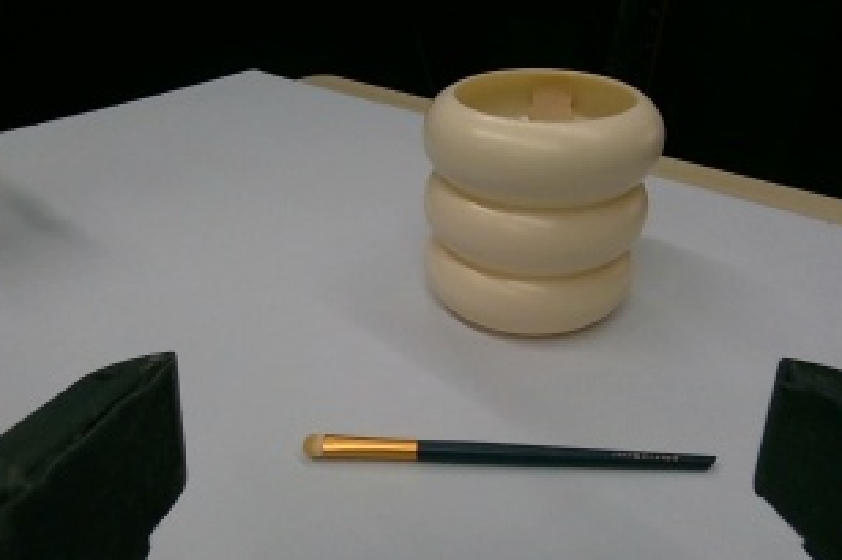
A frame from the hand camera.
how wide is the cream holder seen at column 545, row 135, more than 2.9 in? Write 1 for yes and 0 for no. 1
